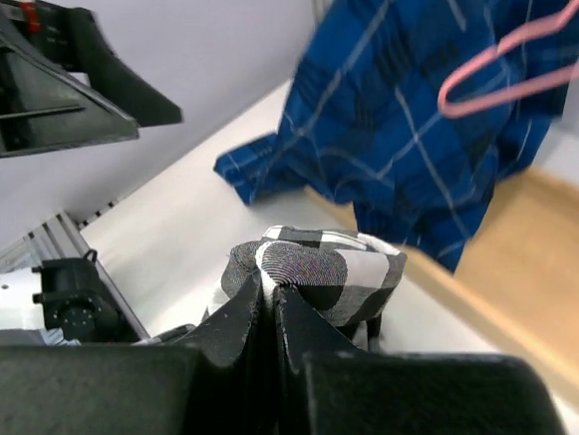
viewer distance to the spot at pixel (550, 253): 0.531m
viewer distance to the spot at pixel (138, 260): 0.656m
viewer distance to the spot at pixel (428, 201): 0.437m
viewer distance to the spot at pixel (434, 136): 0.400m
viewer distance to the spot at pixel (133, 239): 0.687m
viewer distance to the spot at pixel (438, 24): 0.331m
